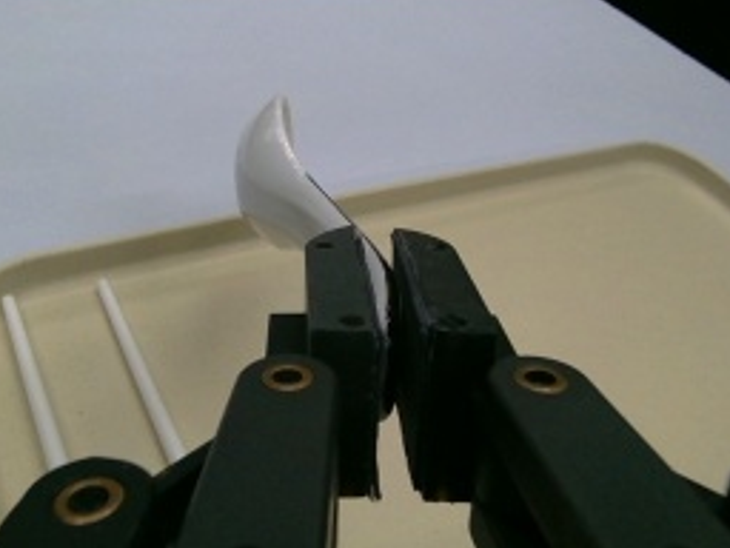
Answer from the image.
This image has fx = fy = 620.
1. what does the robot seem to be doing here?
it seems to be picking up or placing a white spoon over a tray.
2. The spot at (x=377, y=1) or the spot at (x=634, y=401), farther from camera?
The spot at (x=377, y=1).
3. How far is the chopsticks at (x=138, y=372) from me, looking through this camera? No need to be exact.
178mm.
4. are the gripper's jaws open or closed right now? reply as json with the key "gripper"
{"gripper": "closed"}
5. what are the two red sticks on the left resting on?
the sticks on the left are white, not red, and they're resting on a beige tray.
